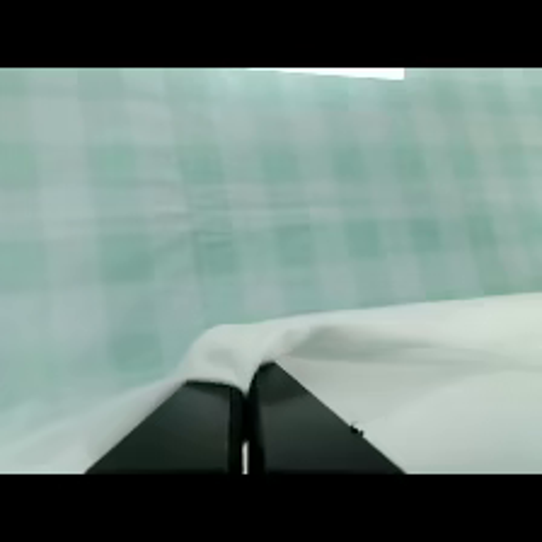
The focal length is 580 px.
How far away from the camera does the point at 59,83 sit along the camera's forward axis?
47.9cm

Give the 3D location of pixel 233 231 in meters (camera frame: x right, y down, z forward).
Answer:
(-0.017, -0.043, 0.510)

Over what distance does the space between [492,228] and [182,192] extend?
0.347m

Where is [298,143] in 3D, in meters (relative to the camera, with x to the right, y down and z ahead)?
(0.044, -0.132, 0.561)

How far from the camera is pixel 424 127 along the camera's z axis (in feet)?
2.070

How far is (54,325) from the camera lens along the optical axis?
1.413 ft

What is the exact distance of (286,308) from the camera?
0.510 meters

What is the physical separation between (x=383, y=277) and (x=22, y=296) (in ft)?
1.062

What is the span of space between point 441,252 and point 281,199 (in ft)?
0.599

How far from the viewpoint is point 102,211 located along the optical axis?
1.533 ft

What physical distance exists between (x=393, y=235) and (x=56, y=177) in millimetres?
319

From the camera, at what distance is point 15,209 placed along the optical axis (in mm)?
441

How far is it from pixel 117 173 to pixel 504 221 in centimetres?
42.3

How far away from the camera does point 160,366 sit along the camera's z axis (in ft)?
1.488

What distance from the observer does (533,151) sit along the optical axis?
0.687 metres

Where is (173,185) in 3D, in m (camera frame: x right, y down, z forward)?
(-0.068, -0.082, 0.500)

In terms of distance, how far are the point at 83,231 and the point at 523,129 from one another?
0.530m

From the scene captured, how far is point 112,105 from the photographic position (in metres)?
0.495
